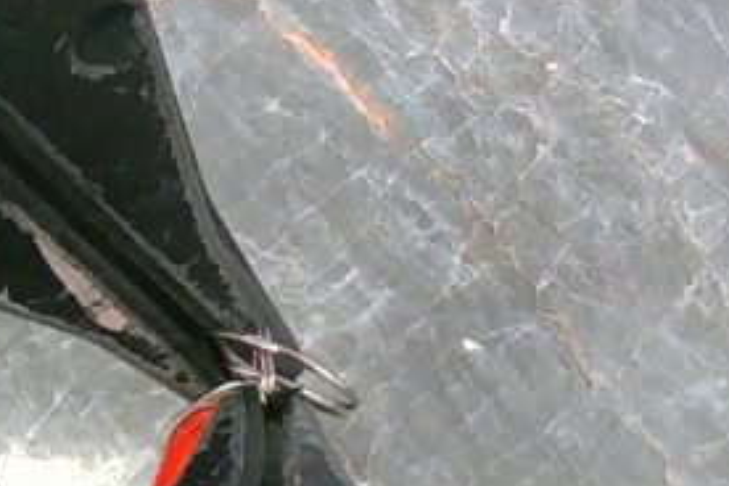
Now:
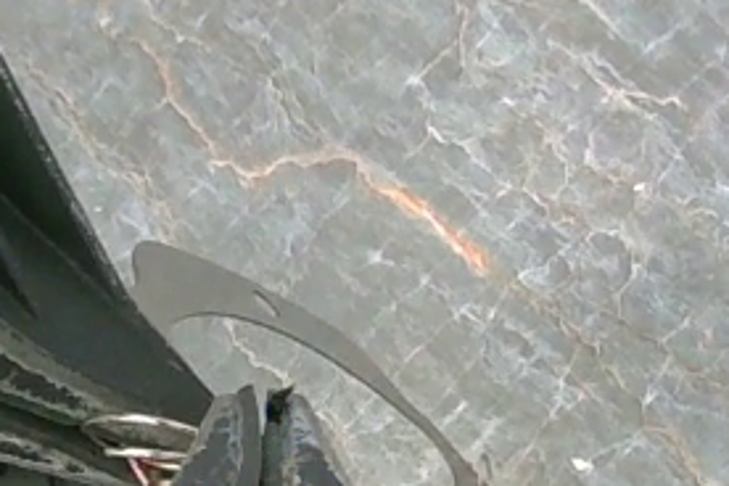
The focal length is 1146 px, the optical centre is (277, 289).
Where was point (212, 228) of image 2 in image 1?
hidden
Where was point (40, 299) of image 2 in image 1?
moved
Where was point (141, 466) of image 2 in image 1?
moved
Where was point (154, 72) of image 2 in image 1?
out of view
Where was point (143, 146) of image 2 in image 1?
out of view
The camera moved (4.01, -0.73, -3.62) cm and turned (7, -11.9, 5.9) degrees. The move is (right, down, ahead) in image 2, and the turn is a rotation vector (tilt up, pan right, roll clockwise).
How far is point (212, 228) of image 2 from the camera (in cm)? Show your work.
Match in image 1: hidden, so can't triangulate
Depth by eye ≈ 45.9 cm
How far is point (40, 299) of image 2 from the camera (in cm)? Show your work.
Match in image 1: it moved, so can't triangulate
Depth by eye ≈ 17.3 cm
